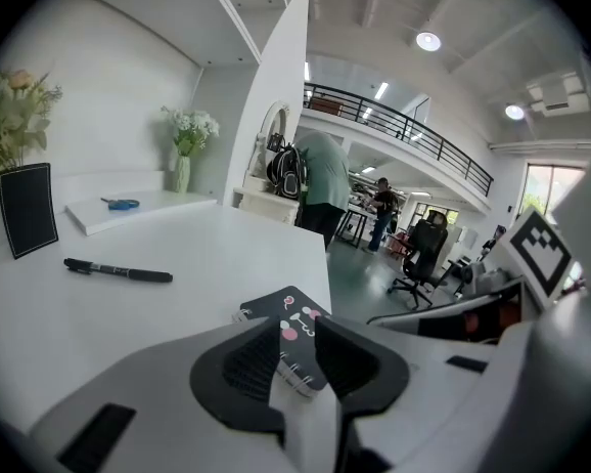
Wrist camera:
which nearer the notebook at (x=285, y=311) vs the point at (x=248, y=375)	The point at (x=248, y=375).
the point at (x=285, y=207) distance from lens	102.7 cm.
measured depth of the point at (x=155, y=260)	16.4 cm.
the point at (x=351, y=275)-the point at (x=440, y=238) closer to camera	The point at (x=440, y=238).
closest between the point at (x=353, y=282) and the point at (x=353, y=313)	The point at (x=353, y=313).
3D dist the notebook at (x=285, y=311) to the point at (x=353, y=313)	144.8 cm.
